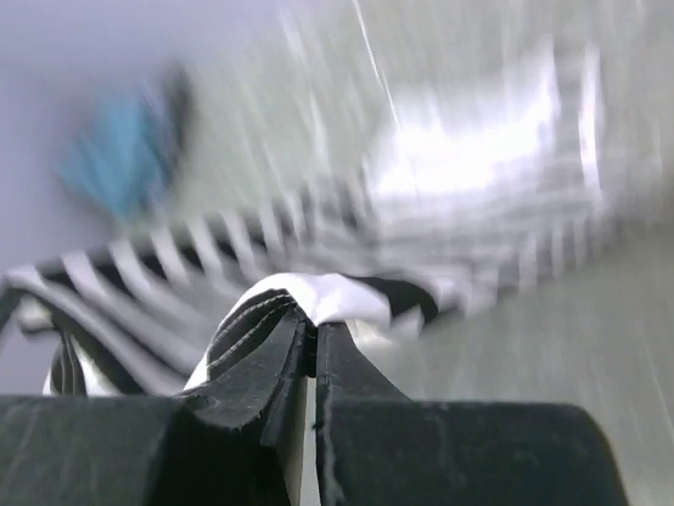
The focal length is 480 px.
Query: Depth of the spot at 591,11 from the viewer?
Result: Around 46.8 centimeters
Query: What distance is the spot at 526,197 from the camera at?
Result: Around 47.2 centimeters
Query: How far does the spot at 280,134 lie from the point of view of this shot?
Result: Around 67.1 centimeters
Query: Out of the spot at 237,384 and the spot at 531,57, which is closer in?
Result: The spot at 237,384
